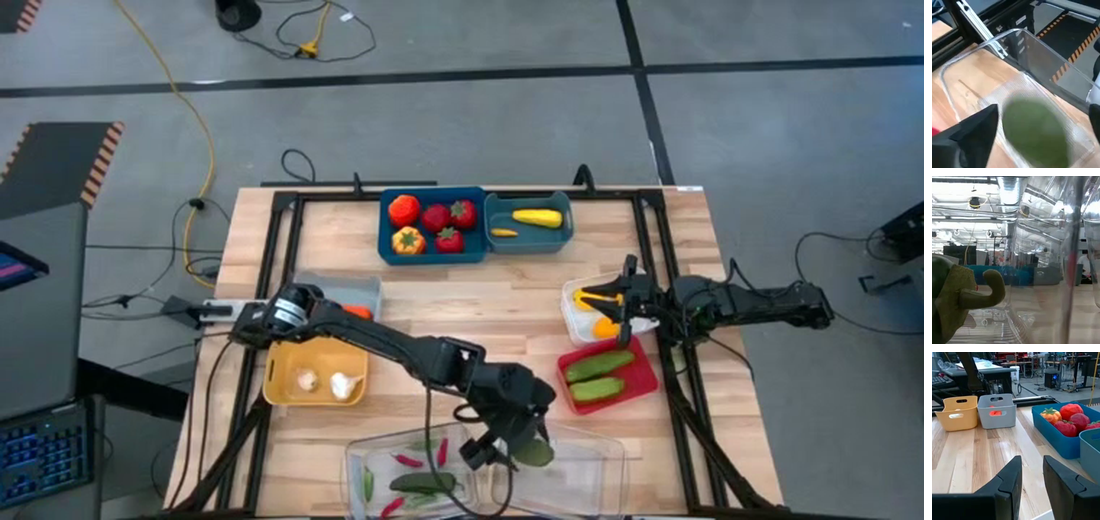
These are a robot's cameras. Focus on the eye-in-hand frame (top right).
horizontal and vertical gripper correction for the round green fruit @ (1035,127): left 0.1cm, down 10.4cm
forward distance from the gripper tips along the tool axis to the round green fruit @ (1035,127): 12.8cm
